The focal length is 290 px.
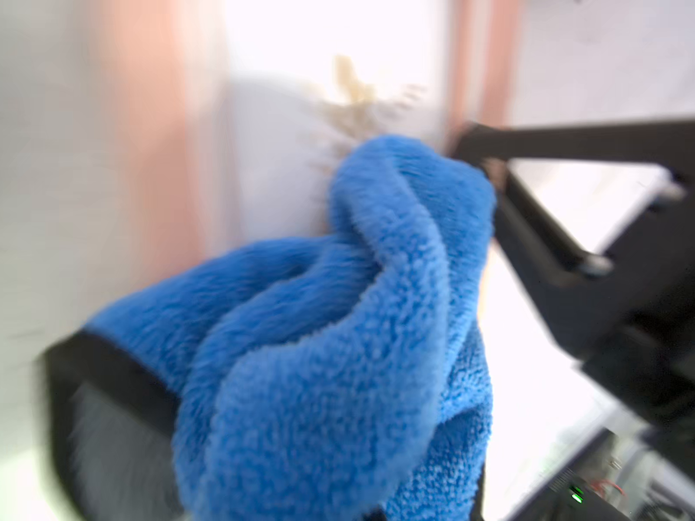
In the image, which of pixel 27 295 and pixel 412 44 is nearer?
pixel 27 295

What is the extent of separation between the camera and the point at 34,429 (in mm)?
80

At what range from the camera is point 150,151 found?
0.260 ft

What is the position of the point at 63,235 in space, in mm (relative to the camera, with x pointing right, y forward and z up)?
(-79, 74, 7)

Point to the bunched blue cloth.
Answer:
(335, 338)

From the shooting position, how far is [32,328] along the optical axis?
0.075m

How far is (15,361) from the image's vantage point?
7.4 cm

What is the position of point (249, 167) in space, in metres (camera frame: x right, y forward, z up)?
(-0.033, 0.095, 0.029)

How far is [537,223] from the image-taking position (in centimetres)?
12.6

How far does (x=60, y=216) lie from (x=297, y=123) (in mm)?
75

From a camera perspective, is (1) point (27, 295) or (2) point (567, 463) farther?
(2) point (567, 463)

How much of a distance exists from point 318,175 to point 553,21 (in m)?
0.151

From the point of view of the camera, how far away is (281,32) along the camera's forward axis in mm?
90

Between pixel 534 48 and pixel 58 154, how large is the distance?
20.4 centimetres

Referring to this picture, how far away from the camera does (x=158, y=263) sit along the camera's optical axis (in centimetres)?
8.7

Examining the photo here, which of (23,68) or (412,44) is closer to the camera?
(23,68)

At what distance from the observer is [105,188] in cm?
7.6

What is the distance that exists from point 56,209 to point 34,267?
1.6 centimetres
